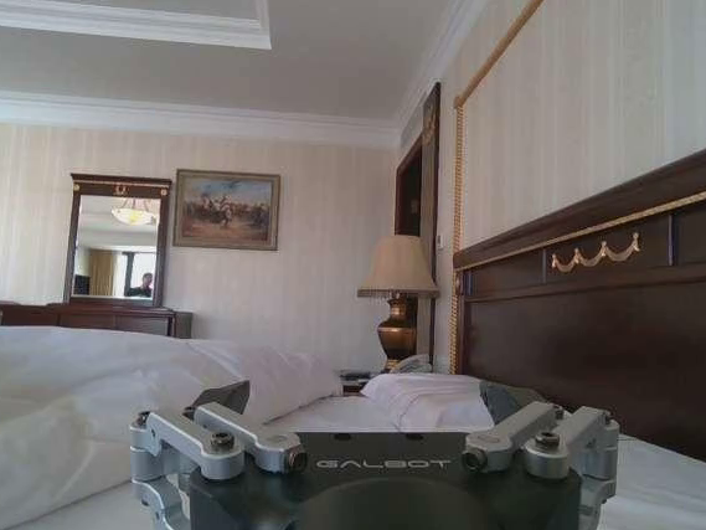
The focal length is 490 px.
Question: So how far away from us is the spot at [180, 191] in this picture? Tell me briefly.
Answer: It's about 3.73 m away.

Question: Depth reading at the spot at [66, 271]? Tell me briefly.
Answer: Approximately 3.51 m.

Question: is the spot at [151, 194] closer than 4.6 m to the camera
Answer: Yes.

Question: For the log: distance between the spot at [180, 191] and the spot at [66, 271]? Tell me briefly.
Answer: Somewhere around 1.02 m.

